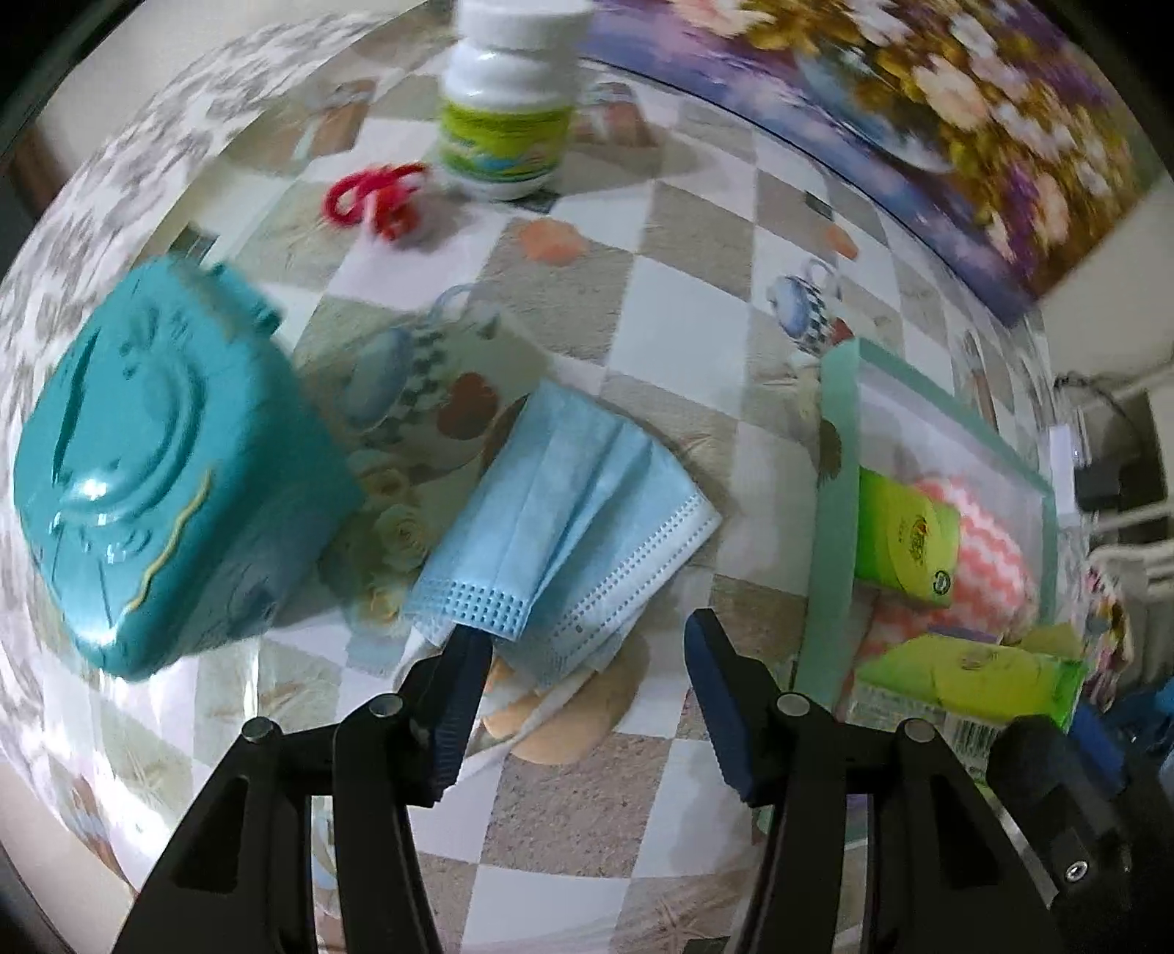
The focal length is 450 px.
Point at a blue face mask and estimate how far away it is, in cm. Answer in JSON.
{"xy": [585, 514], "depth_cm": 13.4}
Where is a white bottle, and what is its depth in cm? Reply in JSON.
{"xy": [511, 120], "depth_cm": 12.7}
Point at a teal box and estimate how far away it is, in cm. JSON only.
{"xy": [202, 432], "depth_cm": 5.7}
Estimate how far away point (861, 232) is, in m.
0.243
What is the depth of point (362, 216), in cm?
15.6
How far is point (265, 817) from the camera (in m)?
0.044
